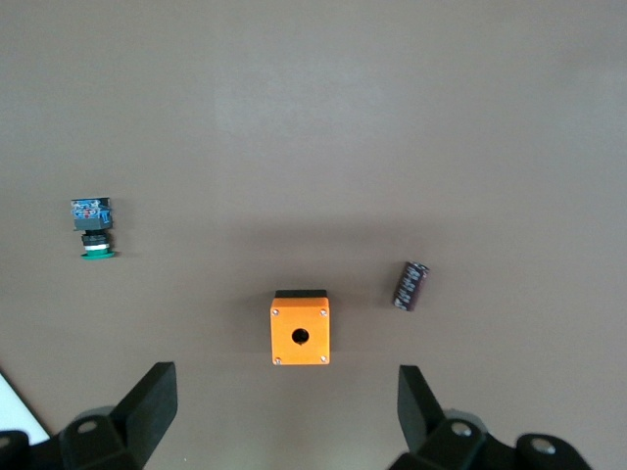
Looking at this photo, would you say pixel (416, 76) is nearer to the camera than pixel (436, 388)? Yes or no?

yes

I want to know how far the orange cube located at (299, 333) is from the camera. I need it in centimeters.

49.0

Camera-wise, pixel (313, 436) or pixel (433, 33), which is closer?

pixel (433, 33)

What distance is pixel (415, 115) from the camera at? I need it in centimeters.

47.7

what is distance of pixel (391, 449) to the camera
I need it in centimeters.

58.7

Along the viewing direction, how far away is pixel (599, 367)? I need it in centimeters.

55.9

